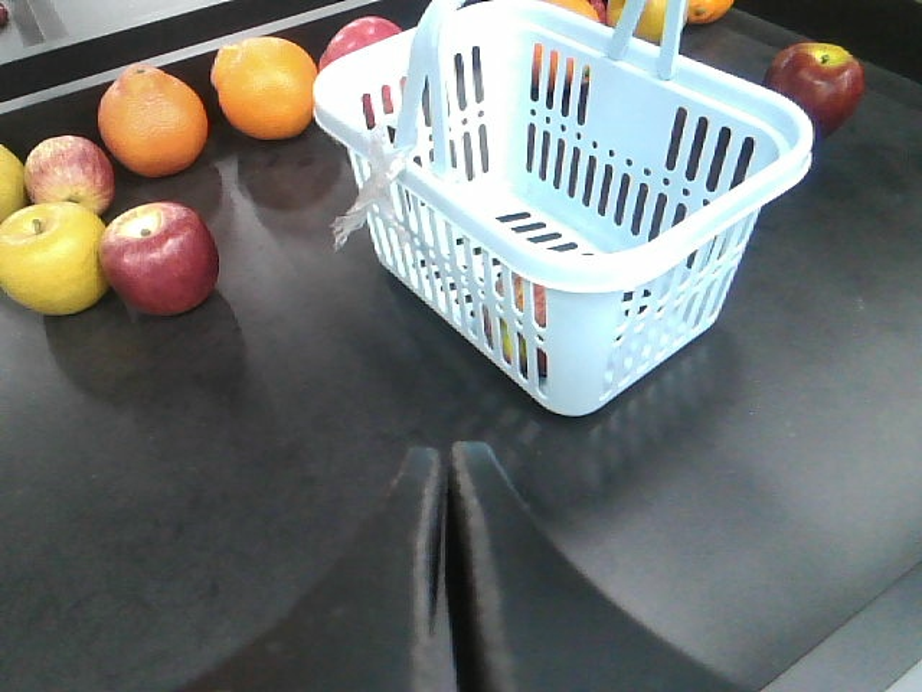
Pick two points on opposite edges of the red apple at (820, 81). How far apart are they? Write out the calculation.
Real span ≈ 7.5 cm
Edges: (786, 48), (851, 111)
Span in pixels = √((851 - 786)² + (111 - 48)²) = 91 px
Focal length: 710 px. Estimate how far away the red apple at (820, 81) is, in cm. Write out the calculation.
Distance = focal length · real span / span in pixels = 710 · 7.5 / 91 = 58.5 cm
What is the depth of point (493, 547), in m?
0.083
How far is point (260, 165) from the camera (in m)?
0.682
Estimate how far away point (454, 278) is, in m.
0.438
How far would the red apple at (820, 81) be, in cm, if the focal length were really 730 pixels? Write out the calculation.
Distance = focal length · real span / span in pixels = 730 · 7.5 / 91 = 60.2 cm
